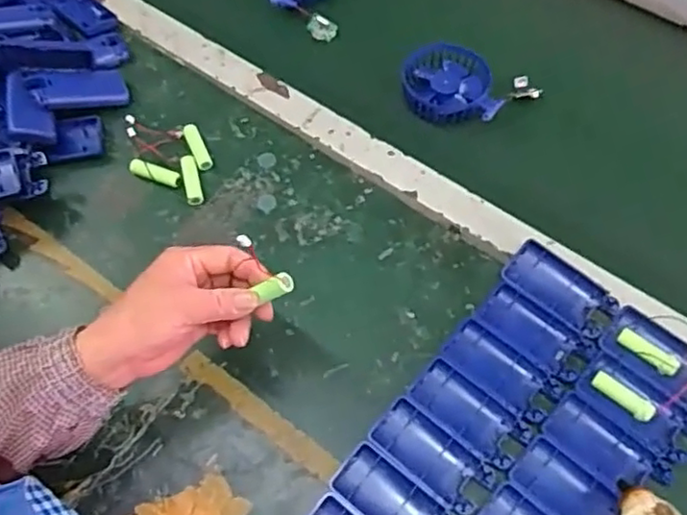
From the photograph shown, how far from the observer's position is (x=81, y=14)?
0.72m

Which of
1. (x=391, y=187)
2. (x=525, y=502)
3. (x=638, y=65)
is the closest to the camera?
(x=525, y=502)

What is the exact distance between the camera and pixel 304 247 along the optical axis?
60.0 cm

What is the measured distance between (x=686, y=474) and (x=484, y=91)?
38.6 centimetres

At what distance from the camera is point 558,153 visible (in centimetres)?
67.6

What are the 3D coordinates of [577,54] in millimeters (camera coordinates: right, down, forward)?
(256, -222, 709)

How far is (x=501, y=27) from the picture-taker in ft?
2.45

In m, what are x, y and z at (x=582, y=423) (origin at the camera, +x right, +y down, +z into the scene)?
(0.187, 0.129, 0.508)

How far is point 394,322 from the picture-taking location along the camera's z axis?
1.835 feet

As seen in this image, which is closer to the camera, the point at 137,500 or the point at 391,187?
the point at 137,500

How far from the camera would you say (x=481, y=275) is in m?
0.58

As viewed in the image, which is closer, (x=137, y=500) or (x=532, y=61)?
(x=137, y=500)

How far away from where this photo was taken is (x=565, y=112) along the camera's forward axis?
0.69 meters

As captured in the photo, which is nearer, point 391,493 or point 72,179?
point 391,493

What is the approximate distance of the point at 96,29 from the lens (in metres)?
0.71

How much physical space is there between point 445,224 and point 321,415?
8.28 inches

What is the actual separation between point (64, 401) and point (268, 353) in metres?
0.17

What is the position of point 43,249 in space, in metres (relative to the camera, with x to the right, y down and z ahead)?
(-0.277, -0.008, 0.600)

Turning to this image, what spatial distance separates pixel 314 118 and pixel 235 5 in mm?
259

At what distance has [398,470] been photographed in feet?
1.61

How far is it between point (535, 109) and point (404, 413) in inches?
14.60

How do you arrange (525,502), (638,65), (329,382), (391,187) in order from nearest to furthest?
(525,502)
(329,382)
(391,187)
(638,65)

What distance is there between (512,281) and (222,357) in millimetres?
259
